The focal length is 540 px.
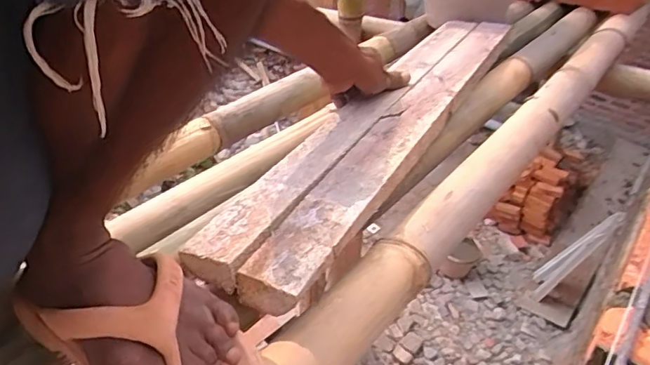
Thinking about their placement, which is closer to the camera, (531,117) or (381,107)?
(381,107)

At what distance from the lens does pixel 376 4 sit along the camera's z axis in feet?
5.78

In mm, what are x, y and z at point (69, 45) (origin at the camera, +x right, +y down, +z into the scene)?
(-106, -57, 223)

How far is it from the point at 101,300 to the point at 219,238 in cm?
11.9

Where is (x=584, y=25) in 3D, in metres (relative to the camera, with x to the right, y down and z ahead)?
(0.564, -0.341, 1.168)

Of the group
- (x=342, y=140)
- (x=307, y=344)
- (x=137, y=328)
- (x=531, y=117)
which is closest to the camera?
(x=137, y=328)

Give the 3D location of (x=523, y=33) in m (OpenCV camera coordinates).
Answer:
(0.441, -0.332, 1.195)

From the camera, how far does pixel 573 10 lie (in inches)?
47.22

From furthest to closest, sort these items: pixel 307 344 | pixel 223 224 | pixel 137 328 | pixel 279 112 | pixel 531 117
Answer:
pixel 279 112 → pixel 531 117 → pixel 223 224 → pixel 307 344 → pixel 137 328

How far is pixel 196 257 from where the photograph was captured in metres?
0.45

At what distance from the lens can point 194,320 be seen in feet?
1.31

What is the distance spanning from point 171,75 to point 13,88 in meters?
0.07

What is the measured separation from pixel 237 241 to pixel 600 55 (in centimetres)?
88.5

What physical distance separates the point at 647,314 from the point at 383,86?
395 mm

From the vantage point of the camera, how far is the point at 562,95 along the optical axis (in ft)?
2.72

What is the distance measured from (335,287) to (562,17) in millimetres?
1008

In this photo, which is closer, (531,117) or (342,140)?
(342,140)

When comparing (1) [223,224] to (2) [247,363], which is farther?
(1) [223,224]

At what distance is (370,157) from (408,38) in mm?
602

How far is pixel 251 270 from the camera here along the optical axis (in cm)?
44.2

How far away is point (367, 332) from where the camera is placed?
457 mm

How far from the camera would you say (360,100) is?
28.04 inches

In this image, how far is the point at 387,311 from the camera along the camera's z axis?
1.582 feet
